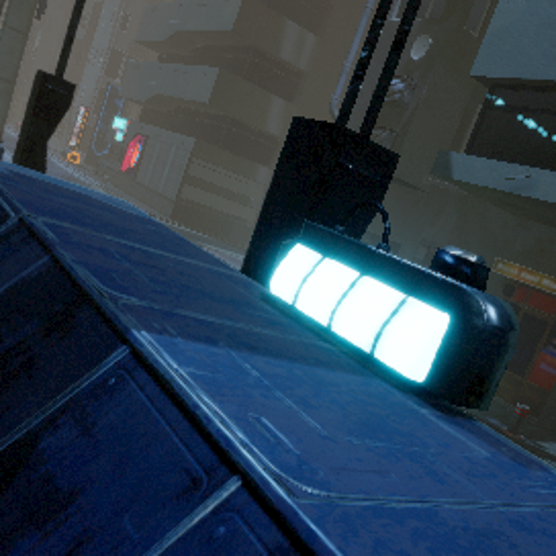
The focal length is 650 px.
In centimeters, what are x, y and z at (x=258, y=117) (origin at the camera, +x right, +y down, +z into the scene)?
(-72, -680, 2941)

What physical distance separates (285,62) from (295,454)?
98.6 feet

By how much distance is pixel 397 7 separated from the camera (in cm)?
1839

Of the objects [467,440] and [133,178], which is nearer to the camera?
[467,440]

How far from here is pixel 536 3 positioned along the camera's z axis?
12220mm

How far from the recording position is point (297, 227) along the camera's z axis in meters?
4.36

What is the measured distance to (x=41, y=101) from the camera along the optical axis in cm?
1188

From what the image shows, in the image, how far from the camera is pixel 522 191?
11.4 metres

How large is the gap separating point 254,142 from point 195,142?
3.03 meters

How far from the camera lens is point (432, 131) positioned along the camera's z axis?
17.0 meters

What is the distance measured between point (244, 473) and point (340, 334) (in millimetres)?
1428

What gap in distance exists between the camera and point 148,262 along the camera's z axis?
2.97 meters

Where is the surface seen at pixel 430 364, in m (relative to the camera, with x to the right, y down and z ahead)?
(0.53, 0.31, 2.21)

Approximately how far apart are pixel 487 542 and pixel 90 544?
0.75 m

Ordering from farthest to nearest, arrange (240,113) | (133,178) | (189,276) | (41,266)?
(133,178), (240,113), (189,276), (41,266)

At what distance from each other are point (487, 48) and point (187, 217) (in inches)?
708

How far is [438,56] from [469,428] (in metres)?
15.9

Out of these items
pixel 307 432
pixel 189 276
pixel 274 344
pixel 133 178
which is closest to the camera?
pixel 307 432

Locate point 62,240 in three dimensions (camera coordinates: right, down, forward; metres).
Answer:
(-0.86, -0.14, 2.74)

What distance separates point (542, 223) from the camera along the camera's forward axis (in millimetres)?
14221

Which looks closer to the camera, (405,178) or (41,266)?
(41,266)

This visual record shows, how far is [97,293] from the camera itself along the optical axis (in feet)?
6.80
